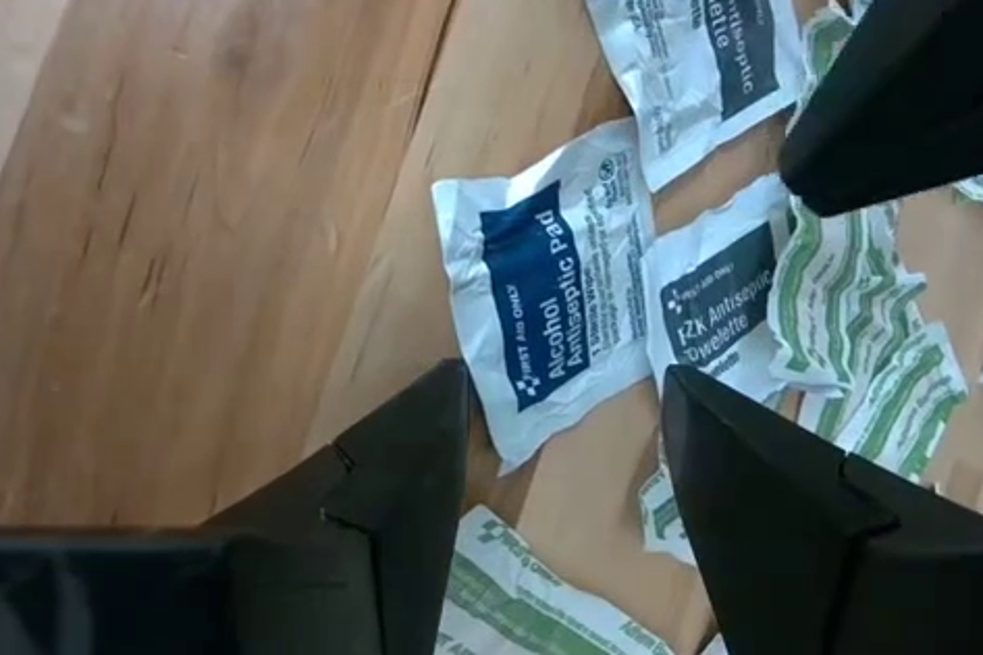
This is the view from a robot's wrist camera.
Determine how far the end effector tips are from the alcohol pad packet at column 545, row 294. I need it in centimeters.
About 1.9 centimeters straight-line.
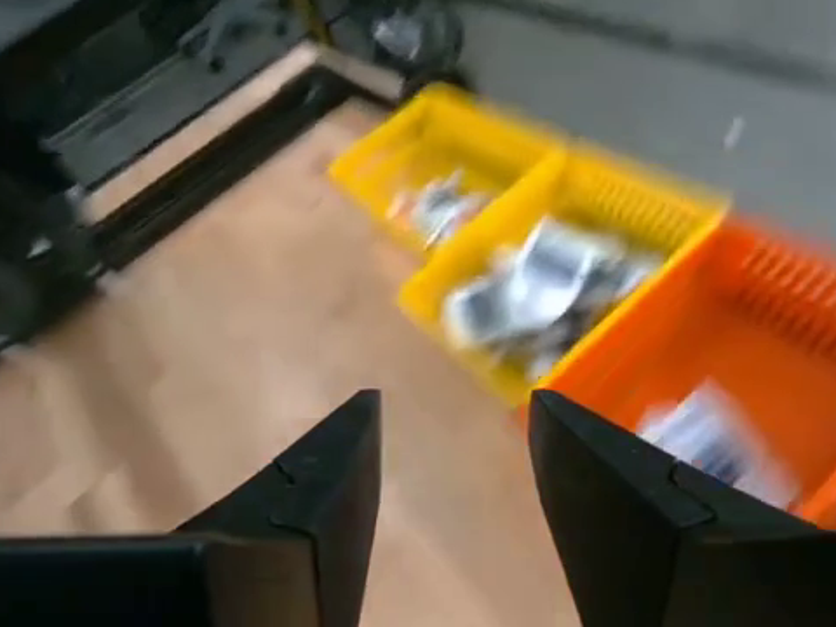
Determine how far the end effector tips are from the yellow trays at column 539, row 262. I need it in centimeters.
About 23.1 centimeters straight-line.
